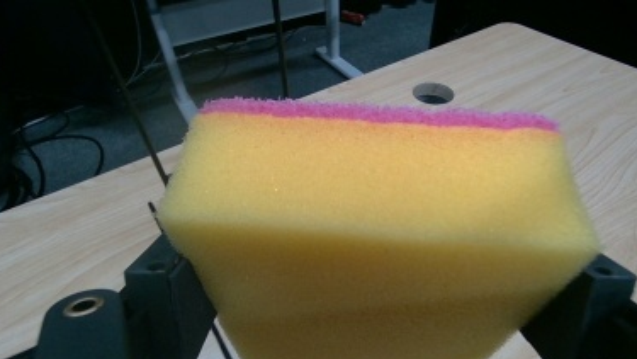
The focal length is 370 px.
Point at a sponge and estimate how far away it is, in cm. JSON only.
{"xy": [379, 228], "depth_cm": 5.0}
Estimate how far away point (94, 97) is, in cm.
131.5
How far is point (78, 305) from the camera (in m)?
0.064
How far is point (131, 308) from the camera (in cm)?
6.7
